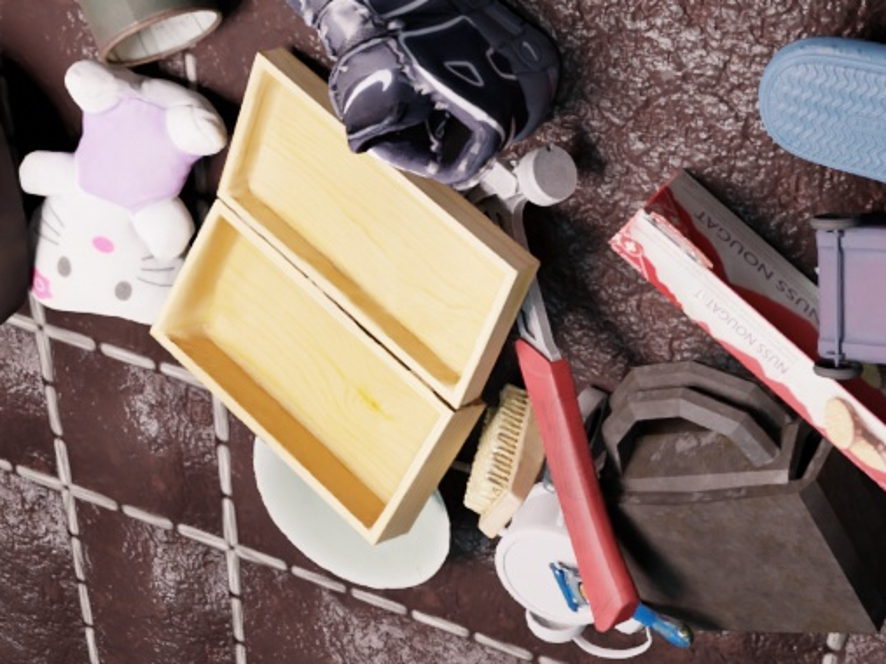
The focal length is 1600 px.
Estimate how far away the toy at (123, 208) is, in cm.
117.4
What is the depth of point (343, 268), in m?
1.071
